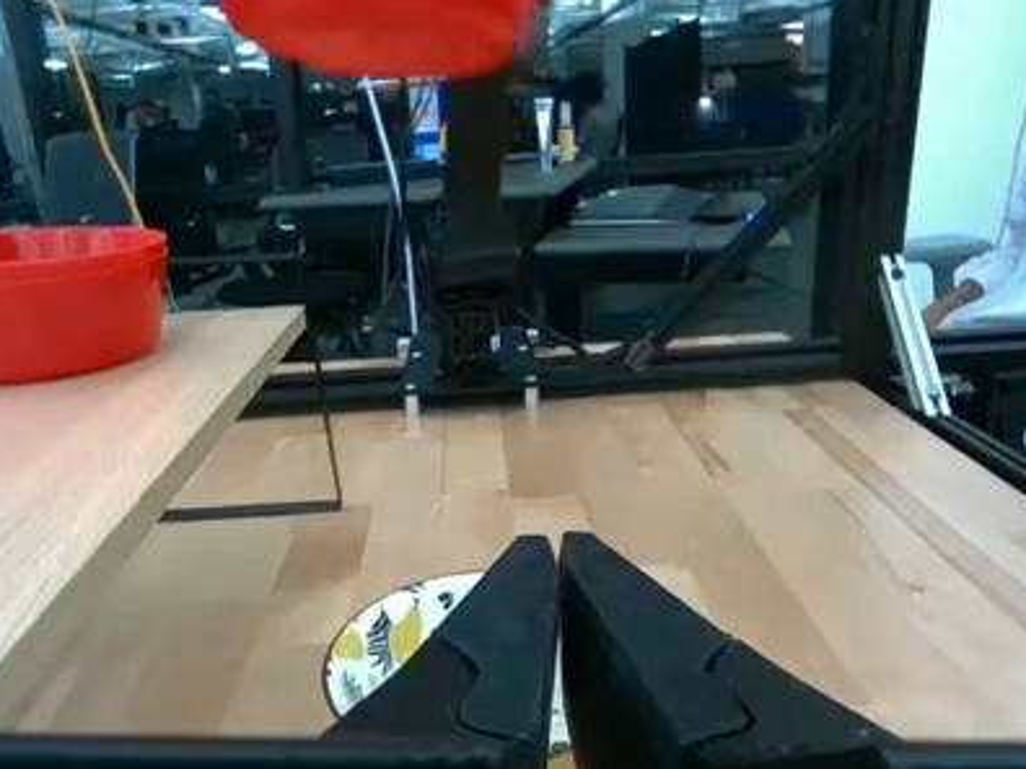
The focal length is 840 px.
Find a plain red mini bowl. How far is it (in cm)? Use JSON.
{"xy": [60, 327], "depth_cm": 36.9}
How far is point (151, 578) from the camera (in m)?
0.507
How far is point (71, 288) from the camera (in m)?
0.364
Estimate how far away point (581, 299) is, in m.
1.255
